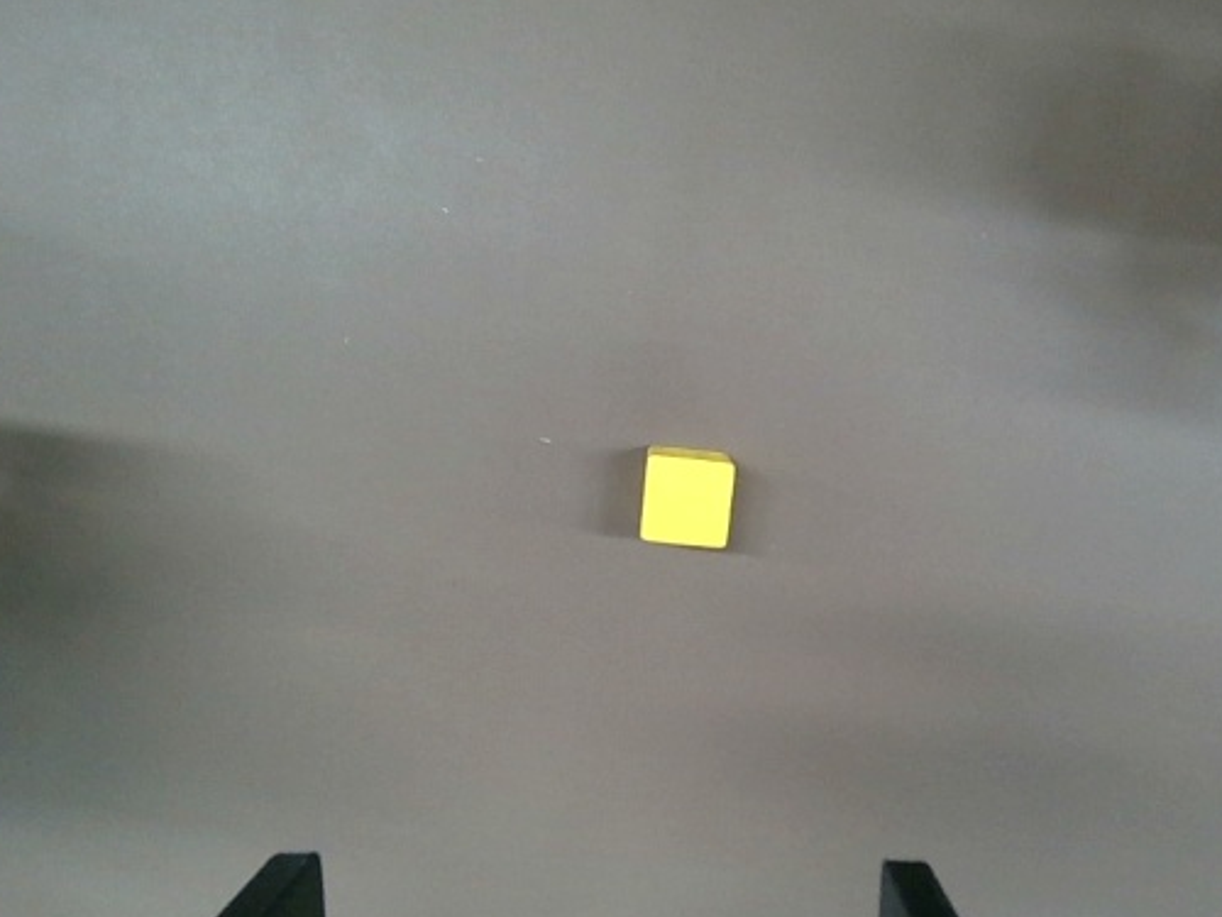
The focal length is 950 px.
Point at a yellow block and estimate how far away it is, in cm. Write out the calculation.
Location: (685, 509)
Edges: (684, 543), (692, 451)
Span in the image = √((692 - 684)² + (543 - 451)²) = 92 px
True span ≈ 5.3 cm
Distance = focal length × true span / span in the image = 950 × 5.3 / 92 = 54.7 cm
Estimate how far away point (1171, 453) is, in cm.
58.3
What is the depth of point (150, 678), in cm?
60.1
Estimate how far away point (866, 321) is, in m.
0.564
